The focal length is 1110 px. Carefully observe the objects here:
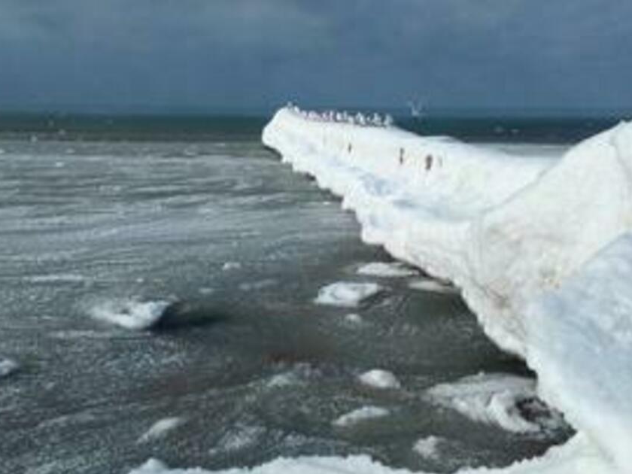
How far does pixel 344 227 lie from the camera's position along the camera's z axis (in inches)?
887

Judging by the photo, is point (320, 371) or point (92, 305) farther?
point (92, 305)

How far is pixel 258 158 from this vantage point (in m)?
52.6

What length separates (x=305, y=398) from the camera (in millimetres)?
10293

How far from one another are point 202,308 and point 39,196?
626 inches

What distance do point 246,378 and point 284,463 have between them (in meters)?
2.79

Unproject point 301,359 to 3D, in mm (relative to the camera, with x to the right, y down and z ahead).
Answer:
(-154, 1285, 11646)

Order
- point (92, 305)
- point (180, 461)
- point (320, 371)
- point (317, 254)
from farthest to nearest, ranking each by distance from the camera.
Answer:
point (317, 254), point (92, 305), point (320, 371), point (180, 461)

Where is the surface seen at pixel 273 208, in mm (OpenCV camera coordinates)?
(-1011, -671, 26387)

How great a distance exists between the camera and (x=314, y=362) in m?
11.5

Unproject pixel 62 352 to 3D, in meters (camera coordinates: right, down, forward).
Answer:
(-2.69, 1.22, 11.79)

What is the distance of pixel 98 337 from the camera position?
1240cm

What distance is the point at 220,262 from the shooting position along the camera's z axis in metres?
17.5

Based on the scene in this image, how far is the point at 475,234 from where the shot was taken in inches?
478

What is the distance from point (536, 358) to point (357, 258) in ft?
37.9

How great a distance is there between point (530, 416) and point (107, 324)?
542 cm

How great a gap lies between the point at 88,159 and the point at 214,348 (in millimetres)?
39679

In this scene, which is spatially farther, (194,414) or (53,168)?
(53,168)

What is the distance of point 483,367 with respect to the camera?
447 inches

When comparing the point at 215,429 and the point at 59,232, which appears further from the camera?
the point at 59,232

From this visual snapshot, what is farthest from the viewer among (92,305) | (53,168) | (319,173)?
(53,168)

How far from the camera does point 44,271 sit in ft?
54.0

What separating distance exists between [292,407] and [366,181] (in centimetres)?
1542
